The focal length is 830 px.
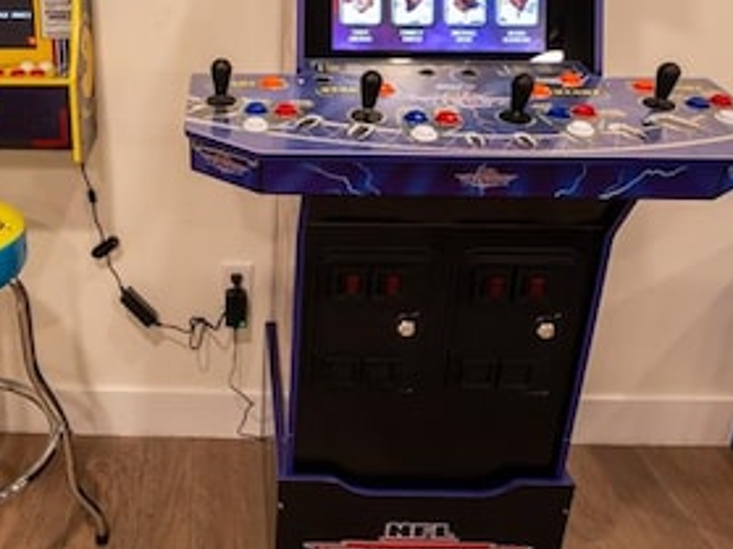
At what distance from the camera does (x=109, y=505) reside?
1.92 meters

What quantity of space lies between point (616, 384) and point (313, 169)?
1.41 m

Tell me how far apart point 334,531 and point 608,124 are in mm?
879

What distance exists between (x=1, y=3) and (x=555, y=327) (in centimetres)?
119

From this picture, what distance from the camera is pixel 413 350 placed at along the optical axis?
1527 mm

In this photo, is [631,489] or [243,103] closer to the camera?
[243,103]

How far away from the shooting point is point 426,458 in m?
1.65

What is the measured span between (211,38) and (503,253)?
2.57 feet

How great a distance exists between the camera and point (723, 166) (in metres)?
1.26

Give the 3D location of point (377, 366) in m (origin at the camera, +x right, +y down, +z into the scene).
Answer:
(0.01, 0.16, 1.53)

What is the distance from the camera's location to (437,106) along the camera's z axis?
1.32 meters

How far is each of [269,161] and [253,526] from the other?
3.56ft

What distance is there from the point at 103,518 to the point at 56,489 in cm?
20

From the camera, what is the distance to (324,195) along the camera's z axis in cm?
127

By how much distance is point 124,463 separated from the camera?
2062 millimetres

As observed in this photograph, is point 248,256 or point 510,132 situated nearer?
point 510,132

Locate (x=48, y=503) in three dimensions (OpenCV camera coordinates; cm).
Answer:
(-75, 54, 190)

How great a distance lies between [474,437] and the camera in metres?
1.64

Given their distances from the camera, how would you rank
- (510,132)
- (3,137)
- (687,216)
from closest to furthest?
(510,132) < (3,137) < (687,216)

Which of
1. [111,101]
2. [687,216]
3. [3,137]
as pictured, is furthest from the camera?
[687,216]

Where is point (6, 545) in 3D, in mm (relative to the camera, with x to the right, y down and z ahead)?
(-790, 596, 1770)

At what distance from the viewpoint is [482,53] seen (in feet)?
4.96

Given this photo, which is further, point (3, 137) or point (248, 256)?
point (248, 256)
